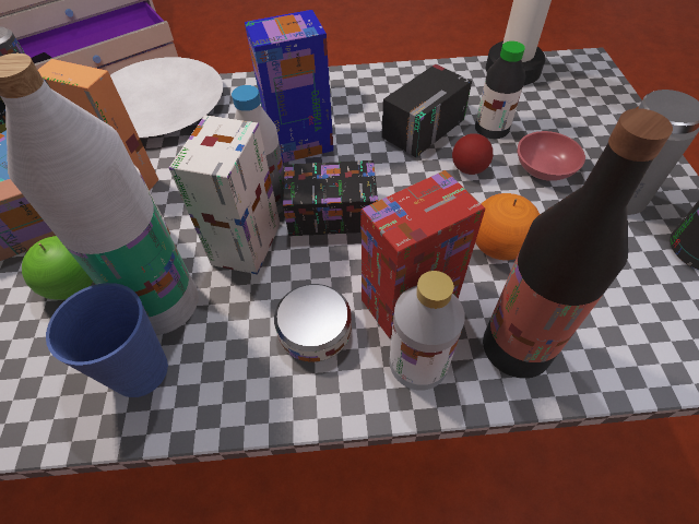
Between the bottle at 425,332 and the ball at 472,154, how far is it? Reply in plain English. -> Looks like 0.331 m.
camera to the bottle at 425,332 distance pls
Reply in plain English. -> Approximately 0.417 m.
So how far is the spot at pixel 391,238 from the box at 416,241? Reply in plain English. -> The distance is about 0.022 m.
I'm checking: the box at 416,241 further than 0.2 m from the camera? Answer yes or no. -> Yes.
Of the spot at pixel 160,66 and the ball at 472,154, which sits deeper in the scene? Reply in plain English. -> The spot at pixel 160,66, it's more distant.
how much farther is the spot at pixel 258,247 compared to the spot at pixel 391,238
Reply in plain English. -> Close to 0.163 m.
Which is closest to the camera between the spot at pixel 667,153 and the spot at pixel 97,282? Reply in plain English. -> Pretty sure it's the spot at pixel 97,282.
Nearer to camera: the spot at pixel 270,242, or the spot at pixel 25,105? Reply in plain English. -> The closer one is the spot at pixel 25,105.
